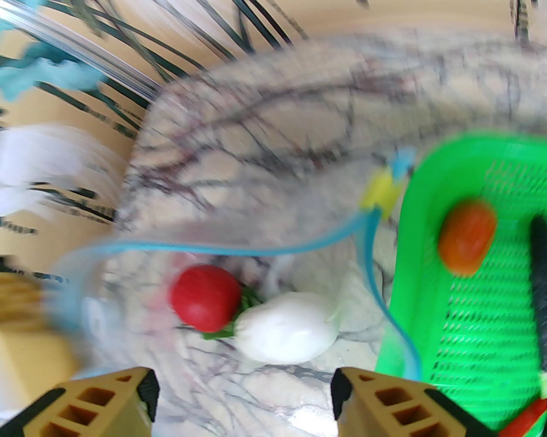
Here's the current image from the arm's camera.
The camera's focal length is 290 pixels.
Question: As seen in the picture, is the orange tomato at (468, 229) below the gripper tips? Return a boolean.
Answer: False.

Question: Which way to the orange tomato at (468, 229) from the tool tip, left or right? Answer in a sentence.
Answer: To center on the orange tomato at (468, 229), the arm must translate right.

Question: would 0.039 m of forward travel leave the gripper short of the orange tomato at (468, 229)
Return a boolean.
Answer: true

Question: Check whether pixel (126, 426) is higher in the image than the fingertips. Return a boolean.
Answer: False.

